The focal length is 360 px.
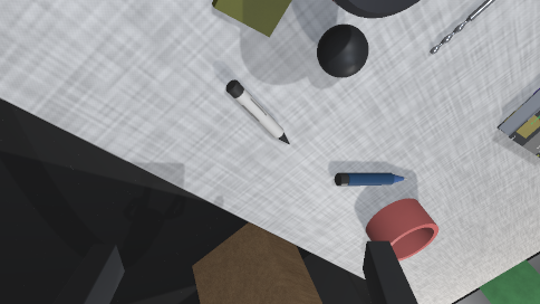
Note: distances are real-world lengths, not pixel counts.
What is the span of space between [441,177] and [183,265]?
1.385 m

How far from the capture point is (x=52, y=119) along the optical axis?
26.3 centimetres

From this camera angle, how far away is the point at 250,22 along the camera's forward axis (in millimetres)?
257

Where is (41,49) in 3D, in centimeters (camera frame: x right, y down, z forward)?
(-14.3, -6.3, 23.1)

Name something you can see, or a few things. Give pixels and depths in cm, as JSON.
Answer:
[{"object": "ball", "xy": [343, 50], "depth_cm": 26.5}, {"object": "marker", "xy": [256, 110], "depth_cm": 30.4}]

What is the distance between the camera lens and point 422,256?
700mm

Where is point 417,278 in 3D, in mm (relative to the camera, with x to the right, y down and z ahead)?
(329, 283, 785)

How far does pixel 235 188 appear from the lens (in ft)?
1.244

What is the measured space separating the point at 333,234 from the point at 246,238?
3.541ft

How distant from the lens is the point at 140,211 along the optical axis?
4.318 ft

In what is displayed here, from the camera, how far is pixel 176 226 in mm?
1440

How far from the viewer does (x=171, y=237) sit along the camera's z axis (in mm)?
1475

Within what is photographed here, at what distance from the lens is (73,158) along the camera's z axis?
107.6cm

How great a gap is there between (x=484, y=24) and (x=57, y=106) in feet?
1.224
